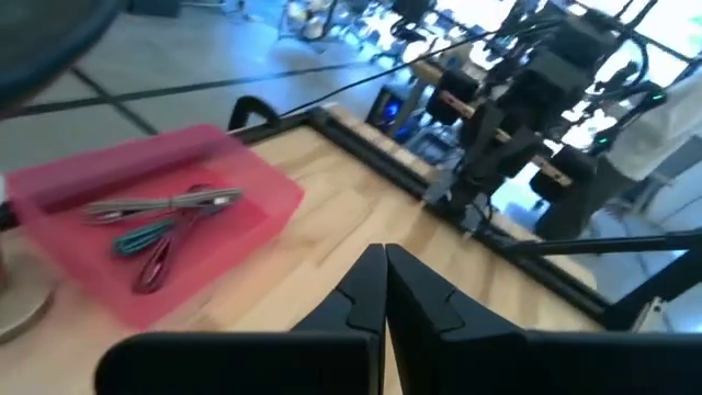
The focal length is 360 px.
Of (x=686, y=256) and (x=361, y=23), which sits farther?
(x=361, y=23)

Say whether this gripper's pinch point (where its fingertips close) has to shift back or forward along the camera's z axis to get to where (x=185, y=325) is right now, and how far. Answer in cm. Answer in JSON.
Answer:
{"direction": "forward", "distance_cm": 23.2}

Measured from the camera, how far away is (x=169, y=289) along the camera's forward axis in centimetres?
30.5

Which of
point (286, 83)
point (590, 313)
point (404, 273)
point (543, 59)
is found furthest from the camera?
point (286, 83)

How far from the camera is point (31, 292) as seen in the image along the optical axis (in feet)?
0.977

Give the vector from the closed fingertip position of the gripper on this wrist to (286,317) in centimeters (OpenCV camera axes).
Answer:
(-8.4, 11.1, 28.5)

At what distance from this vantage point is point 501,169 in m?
0.380

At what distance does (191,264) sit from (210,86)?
2528 mm

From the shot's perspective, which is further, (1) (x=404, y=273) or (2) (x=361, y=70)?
(2) (x=361, y=70)

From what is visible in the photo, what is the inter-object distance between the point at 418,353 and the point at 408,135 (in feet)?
8.442

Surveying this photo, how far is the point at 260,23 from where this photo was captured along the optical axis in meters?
4.212

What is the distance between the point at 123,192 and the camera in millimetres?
426

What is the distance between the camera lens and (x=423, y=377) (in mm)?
67

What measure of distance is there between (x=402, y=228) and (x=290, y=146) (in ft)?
0.857

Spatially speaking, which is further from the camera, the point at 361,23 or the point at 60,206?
the point at 361,23

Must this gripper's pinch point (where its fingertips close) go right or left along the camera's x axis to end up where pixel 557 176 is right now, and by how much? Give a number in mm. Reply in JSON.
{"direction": "right", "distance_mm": 207}

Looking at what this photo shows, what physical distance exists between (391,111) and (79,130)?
179.9 cm

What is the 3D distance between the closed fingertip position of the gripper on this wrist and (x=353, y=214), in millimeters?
486

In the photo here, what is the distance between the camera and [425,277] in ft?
0.268

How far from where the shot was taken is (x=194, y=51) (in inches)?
115.08

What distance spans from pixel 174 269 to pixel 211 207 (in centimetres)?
9.2

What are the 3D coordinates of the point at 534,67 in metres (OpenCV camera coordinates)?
(0.182, -0.134, 0.355)

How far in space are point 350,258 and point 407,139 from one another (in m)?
2.160

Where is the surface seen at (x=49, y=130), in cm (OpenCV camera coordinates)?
(-141.0, -33.0, 163.3)

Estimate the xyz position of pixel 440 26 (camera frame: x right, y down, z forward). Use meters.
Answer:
(0.995, -1.991, 4.040)

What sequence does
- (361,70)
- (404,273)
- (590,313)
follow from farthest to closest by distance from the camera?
(361,70), (590,313), (404,273)

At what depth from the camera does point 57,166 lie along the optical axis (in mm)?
360
